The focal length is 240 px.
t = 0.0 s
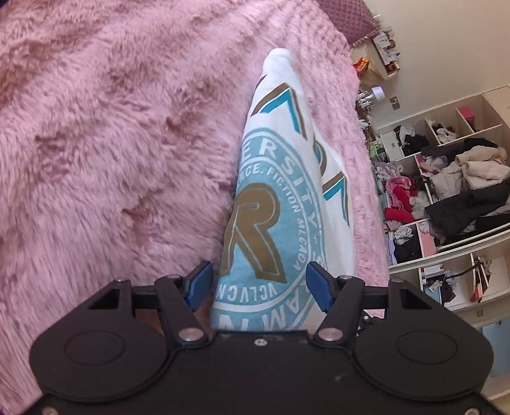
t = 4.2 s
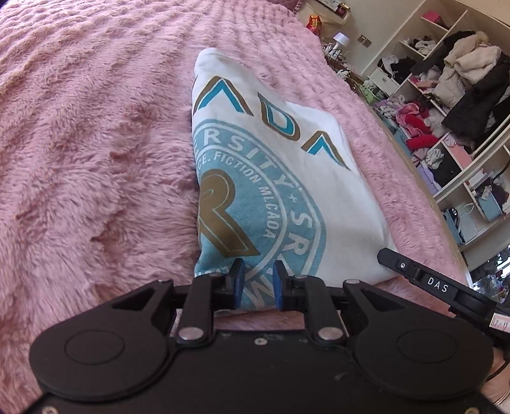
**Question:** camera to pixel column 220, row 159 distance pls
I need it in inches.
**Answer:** 7.3 inches

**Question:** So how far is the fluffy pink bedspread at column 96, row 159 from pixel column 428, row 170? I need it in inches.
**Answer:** 82.9 inches

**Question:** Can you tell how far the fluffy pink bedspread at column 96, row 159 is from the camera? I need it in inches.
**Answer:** 6.3 inches

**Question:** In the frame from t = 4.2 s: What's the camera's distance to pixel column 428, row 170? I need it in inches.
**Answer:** 62.9 inches

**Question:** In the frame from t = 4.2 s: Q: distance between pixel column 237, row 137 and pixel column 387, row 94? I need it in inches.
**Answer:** 100.1 inches

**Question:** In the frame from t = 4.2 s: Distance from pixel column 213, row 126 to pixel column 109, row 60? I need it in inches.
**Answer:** 8.6 inches

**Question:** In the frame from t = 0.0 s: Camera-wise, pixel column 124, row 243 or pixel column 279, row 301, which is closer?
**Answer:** pixel column 124, row 243

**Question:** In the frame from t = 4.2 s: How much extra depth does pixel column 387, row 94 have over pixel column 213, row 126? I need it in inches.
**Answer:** 72.2 inches

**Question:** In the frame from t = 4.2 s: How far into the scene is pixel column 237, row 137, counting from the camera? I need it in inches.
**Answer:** 8.1 inches

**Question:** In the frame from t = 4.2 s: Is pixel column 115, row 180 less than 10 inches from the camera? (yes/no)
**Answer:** yes

